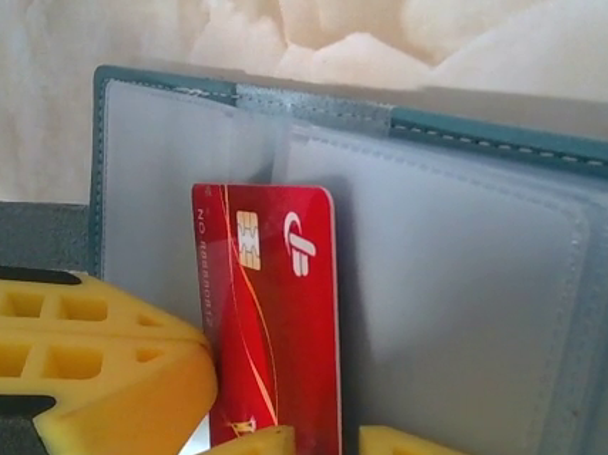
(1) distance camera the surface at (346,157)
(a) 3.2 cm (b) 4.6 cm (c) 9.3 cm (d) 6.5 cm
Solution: (c)
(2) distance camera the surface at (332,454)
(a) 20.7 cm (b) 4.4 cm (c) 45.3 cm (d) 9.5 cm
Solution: (d)
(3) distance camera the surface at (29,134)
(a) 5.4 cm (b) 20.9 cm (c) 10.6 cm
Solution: (b)
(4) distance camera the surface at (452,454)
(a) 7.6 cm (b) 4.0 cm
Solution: (a)
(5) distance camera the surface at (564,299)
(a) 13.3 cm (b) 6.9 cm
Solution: (b)
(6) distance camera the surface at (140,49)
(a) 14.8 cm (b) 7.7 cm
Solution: (a)
